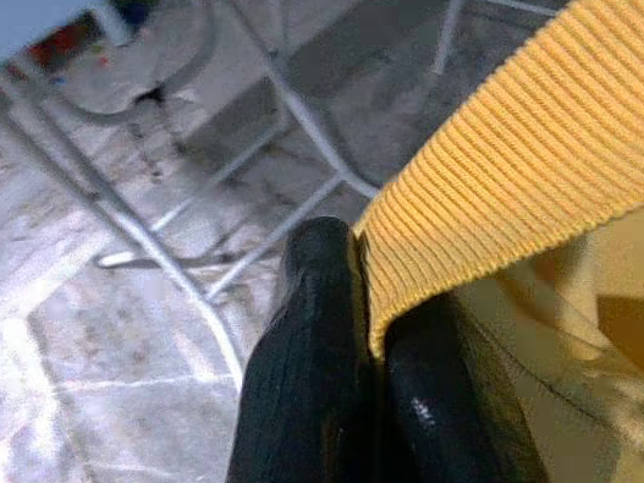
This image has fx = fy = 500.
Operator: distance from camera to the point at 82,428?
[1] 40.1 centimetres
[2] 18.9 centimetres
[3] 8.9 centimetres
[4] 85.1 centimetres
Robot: [4] 85.1 centimetres
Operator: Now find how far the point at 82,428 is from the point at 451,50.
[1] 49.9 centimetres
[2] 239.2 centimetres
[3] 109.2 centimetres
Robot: [3] 109.2 centimetres
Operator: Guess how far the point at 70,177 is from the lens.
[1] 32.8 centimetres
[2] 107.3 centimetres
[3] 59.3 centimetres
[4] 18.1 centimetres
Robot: [3] 59.3 centimetres
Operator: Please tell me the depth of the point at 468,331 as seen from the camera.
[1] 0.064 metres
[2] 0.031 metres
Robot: [1] 0.064 metres
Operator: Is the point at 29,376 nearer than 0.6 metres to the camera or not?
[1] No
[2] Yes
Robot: [1] No
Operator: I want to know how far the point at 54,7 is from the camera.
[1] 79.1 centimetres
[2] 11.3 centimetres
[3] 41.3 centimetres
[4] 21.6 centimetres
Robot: [4] 21.6 centimetres
